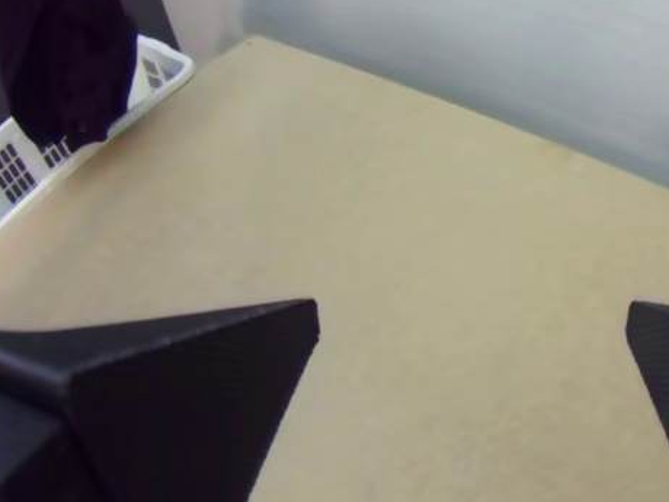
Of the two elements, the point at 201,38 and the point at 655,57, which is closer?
the point at 655,57

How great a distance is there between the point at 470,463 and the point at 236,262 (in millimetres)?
296

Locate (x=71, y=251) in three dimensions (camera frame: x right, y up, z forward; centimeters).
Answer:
(-34.8, -1.1, 59.0)

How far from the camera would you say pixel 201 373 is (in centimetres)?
7.4

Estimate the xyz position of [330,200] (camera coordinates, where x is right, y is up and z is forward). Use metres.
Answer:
(-0.004, 0.053, 0.528)

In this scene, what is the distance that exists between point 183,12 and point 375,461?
1488 millimetres

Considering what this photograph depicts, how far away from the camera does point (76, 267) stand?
1.865 feet

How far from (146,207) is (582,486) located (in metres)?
0.553

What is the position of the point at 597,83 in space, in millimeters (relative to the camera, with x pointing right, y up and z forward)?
(321, 208, 534)

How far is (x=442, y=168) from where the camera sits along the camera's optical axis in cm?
51.6

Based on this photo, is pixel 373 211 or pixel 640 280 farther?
pixel 373 211

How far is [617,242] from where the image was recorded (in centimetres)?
40.1

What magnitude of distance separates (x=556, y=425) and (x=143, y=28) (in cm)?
172.8

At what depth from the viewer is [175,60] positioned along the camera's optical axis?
82.9 centimetres

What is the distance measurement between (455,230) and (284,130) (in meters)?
0.279

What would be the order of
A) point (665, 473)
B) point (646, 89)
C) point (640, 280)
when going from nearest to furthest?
point (665, 473) → point (640, 280) → point (646, 89)

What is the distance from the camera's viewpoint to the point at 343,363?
1.339ft

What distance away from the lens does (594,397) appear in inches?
12.86

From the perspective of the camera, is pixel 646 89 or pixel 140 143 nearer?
pixel 646 89

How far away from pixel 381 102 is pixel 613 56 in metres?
0.297

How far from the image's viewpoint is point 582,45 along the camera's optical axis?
0.514 meters

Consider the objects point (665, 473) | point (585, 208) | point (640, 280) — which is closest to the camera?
point (665, 473)

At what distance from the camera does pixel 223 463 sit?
0.078 metres
